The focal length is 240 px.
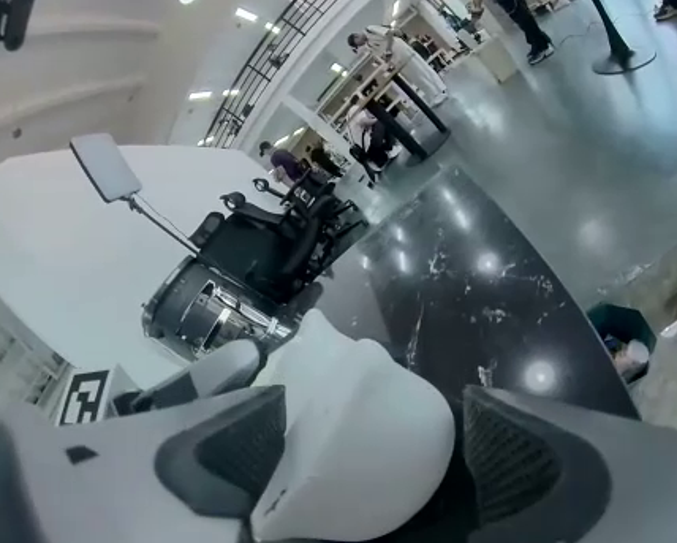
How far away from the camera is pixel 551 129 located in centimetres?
89.0

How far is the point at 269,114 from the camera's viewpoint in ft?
17.23

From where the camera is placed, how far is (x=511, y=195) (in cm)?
93.5

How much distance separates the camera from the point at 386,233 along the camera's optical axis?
1.098ft

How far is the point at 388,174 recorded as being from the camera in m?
2.65

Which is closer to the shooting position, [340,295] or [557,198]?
[340,295]

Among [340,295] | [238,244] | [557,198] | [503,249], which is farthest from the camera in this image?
[238,244]

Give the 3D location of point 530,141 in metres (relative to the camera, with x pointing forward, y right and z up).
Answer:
(0.985, 1.063, 0.740)

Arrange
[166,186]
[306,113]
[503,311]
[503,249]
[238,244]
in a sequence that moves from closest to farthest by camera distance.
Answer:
[503,311] → [503,249] → [238,244] → [166,186] → [306,113]

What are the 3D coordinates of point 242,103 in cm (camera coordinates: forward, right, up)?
(543.4, -264.5, 442.8)

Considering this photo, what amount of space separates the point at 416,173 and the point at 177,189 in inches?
105.73

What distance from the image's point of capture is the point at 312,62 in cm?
449.3

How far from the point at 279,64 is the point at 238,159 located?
3.11 metres

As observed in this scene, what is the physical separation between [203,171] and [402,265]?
3722 millimetres

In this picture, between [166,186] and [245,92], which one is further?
[245,92]

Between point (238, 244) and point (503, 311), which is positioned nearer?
point (503, 311)

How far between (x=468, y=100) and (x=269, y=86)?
483.5cm

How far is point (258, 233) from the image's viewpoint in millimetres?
1951

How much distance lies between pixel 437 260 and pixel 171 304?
1622mm

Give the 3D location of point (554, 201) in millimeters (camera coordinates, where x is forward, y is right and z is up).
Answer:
(721, 871, 287)

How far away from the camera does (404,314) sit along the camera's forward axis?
20.2 cm

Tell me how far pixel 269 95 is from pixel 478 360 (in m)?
6.67

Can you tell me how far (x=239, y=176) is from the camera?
11.551 feet
